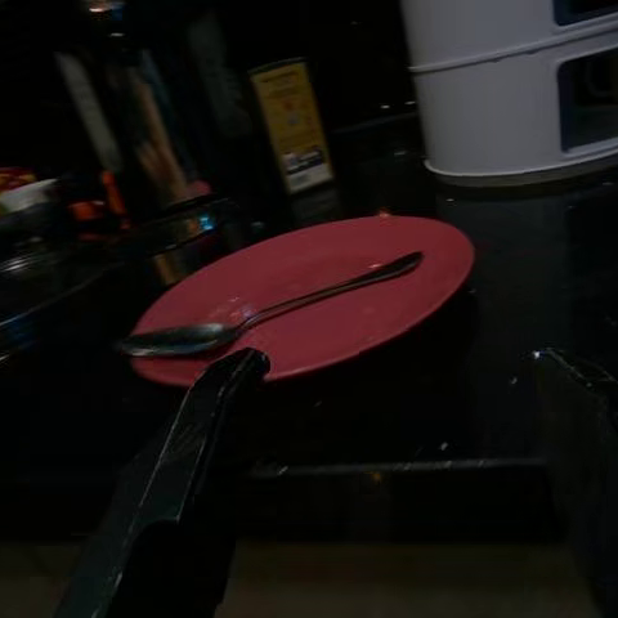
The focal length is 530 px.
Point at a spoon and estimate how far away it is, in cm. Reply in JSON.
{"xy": [197, 337], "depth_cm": 29.1}
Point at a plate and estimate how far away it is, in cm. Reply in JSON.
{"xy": [291, 264], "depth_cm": 39.3}
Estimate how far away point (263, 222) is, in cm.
55.2
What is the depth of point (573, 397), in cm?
8.8
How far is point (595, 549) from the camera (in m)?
0.077
